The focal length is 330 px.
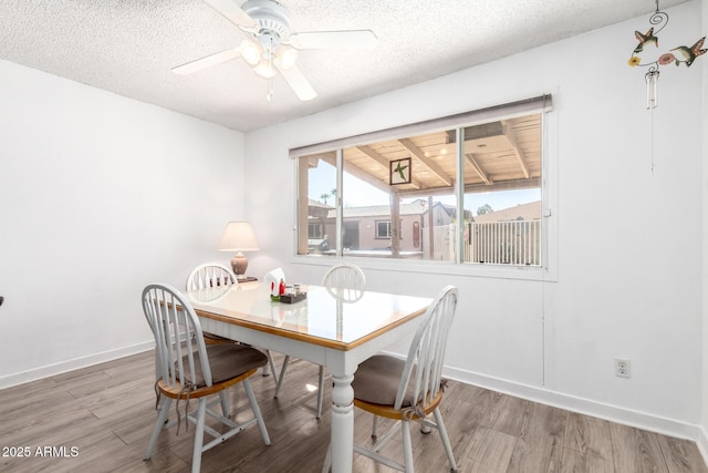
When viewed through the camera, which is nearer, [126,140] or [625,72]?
[625,72]

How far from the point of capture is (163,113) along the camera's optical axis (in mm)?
3424

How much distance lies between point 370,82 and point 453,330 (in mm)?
2157

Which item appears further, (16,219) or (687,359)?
(16,219)

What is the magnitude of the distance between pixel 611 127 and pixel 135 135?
153 inches

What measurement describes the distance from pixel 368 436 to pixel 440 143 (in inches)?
87.5

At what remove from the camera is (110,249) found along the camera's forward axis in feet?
10.00

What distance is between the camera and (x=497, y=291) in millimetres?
2455

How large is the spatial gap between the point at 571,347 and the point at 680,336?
0.54m

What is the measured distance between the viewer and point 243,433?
1.90m

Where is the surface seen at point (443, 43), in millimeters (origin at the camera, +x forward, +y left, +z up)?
(2254, -601, 1298)

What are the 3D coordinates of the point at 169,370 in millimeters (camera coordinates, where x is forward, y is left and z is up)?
(1617, 891, -648)

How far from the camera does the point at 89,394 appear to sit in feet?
7.76

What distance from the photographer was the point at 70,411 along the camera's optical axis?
2.15m

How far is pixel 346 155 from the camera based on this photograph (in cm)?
344

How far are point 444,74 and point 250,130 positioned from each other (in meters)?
2.50

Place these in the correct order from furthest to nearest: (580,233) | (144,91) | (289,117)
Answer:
(289,117)
(144,91)
(580,233)

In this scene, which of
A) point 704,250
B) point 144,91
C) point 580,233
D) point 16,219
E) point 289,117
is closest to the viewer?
point 704,250

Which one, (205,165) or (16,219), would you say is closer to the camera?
(16,219)

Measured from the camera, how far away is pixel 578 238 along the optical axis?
2.15m

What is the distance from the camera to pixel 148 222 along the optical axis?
3.32 m

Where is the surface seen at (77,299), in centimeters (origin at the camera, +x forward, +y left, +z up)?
(286, 236, -54)

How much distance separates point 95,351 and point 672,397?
4.22m
